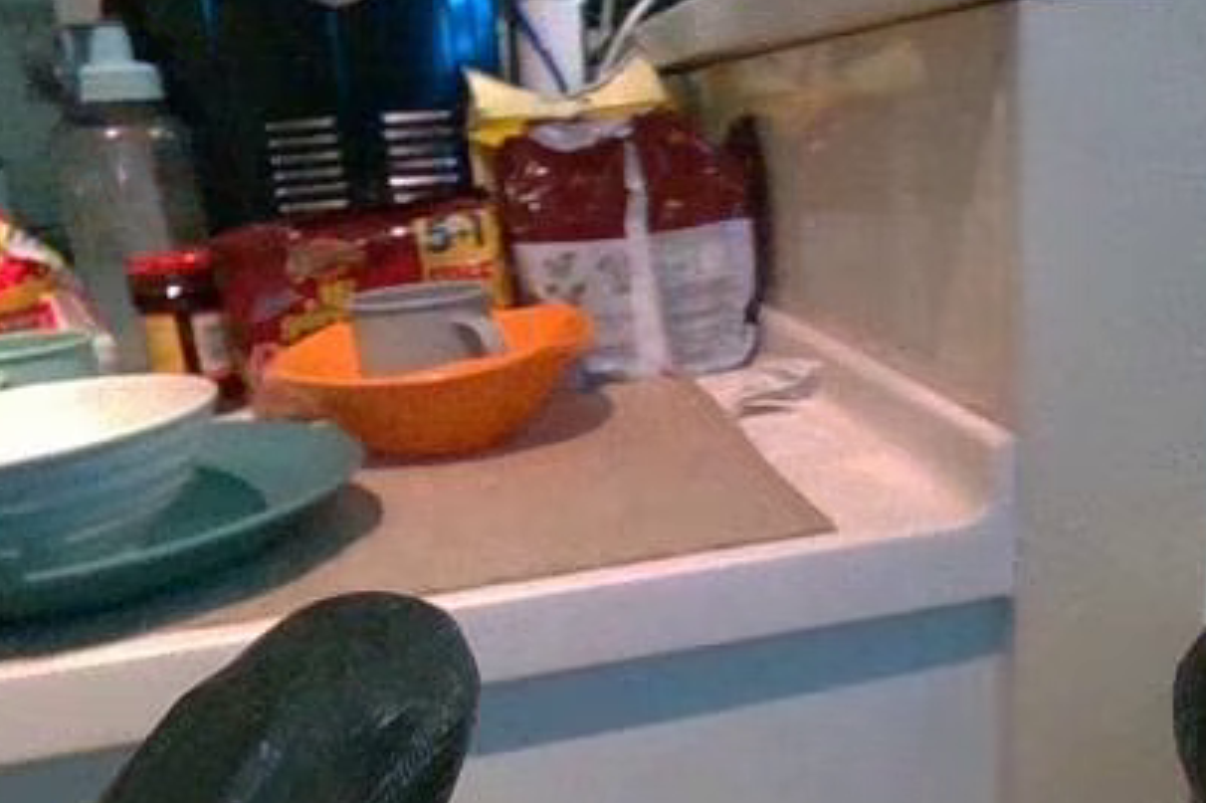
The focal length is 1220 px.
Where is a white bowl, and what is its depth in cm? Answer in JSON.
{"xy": [79, 461], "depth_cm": 43.4}
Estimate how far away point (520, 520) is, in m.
0.524
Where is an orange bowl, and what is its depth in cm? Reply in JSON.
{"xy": [452, 410], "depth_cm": 60.3}
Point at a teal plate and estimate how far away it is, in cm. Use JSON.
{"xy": [264, 476], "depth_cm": 55.3}
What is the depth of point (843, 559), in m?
0.460
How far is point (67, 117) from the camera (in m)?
0.778
